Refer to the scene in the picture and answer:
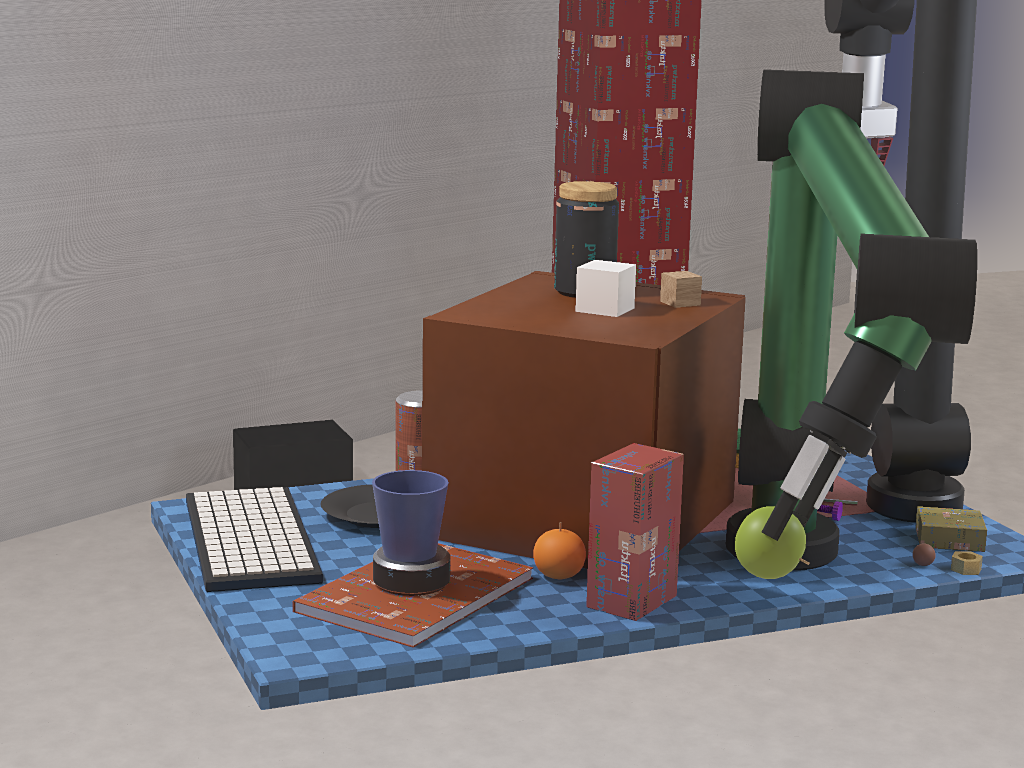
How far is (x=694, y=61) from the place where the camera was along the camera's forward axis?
406.6 cm

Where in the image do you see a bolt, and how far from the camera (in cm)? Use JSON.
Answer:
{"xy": [833, 510], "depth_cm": 216.0}

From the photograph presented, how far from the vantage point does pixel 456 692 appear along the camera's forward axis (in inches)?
141.79

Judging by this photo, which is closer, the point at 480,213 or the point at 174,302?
the point at 174,302

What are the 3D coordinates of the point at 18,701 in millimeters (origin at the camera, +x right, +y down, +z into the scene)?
(-1004, 646, 3517)

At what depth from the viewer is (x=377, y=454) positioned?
5.143 meters

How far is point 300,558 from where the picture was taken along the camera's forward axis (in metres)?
1.964

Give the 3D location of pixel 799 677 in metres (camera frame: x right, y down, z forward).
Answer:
(0.616, 0.629, 3.708)

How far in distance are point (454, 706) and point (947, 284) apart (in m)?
2.113

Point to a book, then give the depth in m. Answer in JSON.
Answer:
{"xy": [413, 613], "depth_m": 1.827}

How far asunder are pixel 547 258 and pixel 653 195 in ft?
5.446

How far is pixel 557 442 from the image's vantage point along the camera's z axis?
1974 mm

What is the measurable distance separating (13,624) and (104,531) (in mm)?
607

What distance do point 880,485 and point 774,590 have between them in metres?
0.323

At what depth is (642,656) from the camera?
3795 millimetres

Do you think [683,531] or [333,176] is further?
[333,176]

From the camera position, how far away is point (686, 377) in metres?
1.994

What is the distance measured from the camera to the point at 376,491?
1861 millimetres

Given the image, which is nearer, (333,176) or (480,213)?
(333,176)
